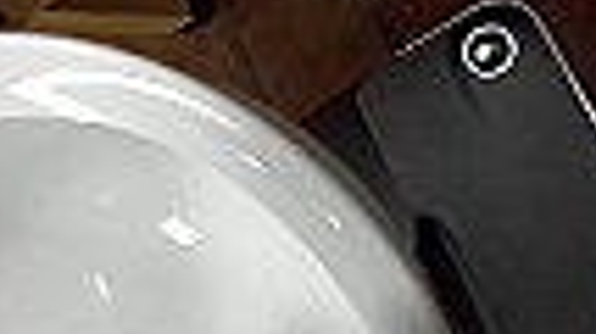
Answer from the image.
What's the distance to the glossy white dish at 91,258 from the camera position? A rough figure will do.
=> Approximately 0.17 m.
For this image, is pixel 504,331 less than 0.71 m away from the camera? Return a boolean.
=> true
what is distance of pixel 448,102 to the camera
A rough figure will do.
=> 0.55 m from the camera.
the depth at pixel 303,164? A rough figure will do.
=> Close to 0.13 m.
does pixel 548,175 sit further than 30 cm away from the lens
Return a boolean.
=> true
